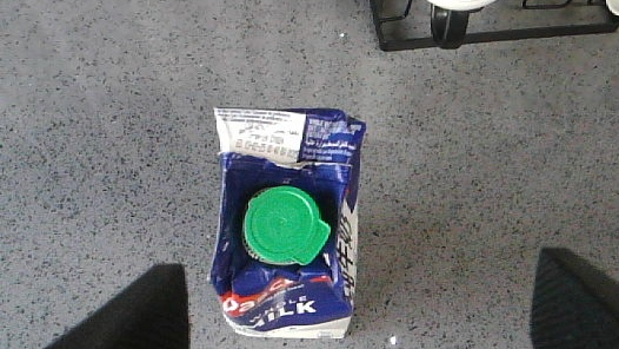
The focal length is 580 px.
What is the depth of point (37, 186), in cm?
42.5
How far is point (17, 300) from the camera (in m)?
0.391
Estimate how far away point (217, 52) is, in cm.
48.9
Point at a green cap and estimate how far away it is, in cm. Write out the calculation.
Location: (286, 232)
Opposite edges: (244, 225), (328, 225)
Span in the image = 328 - 244 = 84 px
Physical span ~ 3.5 cm
Depth = focal length * physical span / span in the image = 580 * 3.5 / 84 = 24.2 cm
